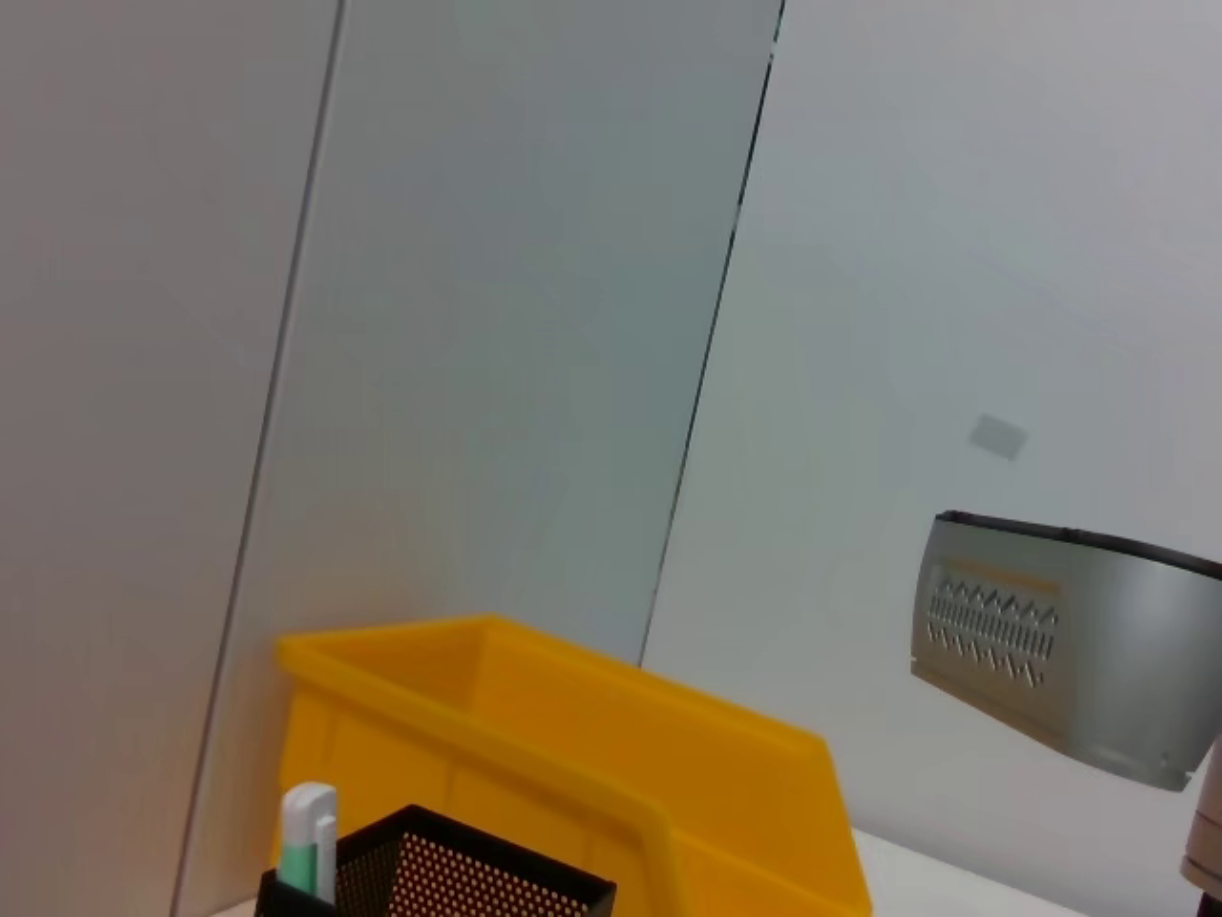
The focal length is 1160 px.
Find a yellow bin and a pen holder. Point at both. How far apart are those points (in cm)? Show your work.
Yellow bin: pixel (715, 797), depth: about 50.5 cm
Pen holder: pixel (417, 864), depth: about 35.9 cm
Gap across the image: about 10.8 cm
Depth gap = 50.5 - 35.9 = 14.6 cm
Straight-line distance = sqrt(gap across the image^2 + depth gap^2) = sqrt(10.8^2 + 14.6^2) = 18.2 cm
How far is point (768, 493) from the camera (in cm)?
78.9
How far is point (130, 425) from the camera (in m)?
0.395
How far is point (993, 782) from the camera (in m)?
0.730
